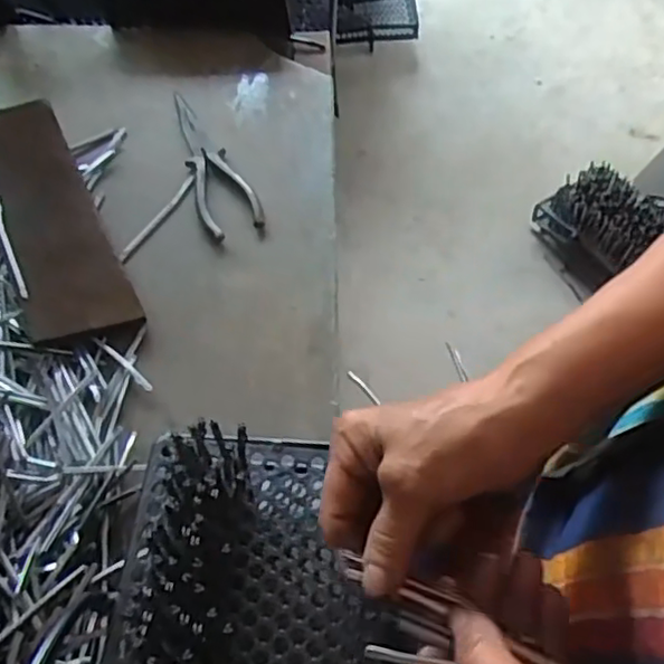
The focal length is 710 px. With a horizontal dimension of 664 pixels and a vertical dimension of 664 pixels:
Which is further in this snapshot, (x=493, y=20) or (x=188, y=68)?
(x=493, y=20)

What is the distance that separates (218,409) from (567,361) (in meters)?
0.272

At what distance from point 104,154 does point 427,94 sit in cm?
90.8

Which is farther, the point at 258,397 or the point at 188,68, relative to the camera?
the point at 188,68

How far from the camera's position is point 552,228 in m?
1.169

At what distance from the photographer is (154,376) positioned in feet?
1.744

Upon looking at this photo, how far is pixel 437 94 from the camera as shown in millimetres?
1402

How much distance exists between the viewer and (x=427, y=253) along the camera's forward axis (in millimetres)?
1207

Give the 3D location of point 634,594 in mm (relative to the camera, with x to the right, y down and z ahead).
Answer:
(133, 115, 311)

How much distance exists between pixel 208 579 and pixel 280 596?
0.039 m

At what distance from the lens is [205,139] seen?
64.6cm

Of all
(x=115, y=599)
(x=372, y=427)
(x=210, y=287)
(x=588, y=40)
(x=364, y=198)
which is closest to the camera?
(x=372, y=427)

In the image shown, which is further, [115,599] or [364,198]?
[364,198]

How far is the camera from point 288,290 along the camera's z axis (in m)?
0.568

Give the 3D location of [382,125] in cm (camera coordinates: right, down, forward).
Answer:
(9.7, -39.2, 134.6)

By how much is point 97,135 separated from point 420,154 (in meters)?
0.773

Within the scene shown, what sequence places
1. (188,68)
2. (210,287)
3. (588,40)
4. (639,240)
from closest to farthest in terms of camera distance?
(210,287) < (188,68) < (639,240) < (588,40)

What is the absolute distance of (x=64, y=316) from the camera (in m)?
0.542

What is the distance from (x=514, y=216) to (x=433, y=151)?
0.201 metres

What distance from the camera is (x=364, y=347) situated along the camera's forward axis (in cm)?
111.4

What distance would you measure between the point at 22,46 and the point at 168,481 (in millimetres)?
553

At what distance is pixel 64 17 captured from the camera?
2.594ft

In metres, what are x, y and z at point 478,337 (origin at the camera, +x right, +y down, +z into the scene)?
(0.239, 0.008, 1.149)
